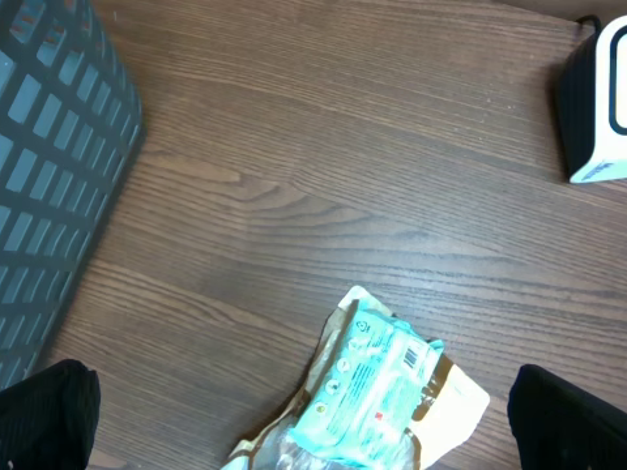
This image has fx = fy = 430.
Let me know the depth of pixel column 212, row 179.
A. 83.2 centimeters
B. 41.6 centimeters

B. 41.6 centimeters

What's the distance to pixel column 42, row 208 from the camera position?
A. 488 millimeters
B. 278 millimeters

B. 278 millimeters

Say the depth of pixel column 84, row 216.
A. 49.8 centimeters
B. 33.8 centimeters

B. 33.8 centimeters

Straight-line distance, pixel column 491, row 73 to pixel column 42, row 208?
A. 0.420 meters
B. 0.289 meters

A. 0.420 meters

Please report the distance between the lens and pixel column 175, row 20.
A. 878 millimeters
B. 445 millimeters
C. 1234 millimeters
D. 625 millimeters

B. 445 millimeters

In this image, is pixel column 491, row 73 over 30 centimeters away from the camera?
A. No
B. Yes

B. Yes

